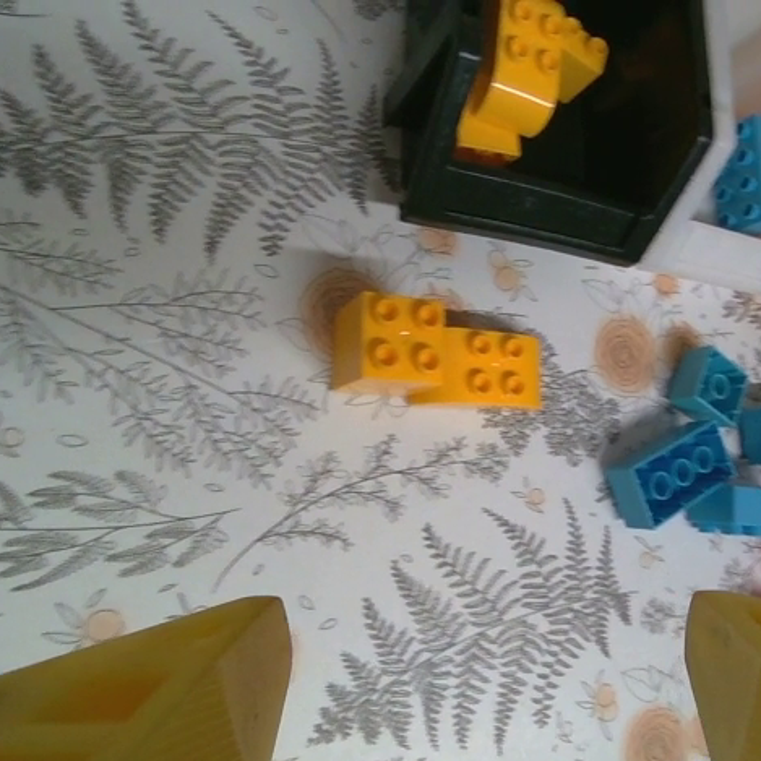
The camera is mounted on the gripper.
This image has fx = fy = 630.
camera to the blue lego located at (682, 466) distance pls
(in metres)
0.313 metres

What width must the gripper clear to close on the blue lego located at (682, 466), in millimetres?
36 millimetres

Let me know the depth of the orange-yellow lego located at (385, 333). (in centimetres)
22.4 centimetres

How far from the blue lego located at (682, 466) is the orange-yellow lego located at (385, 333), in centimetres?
17.1 centimetres

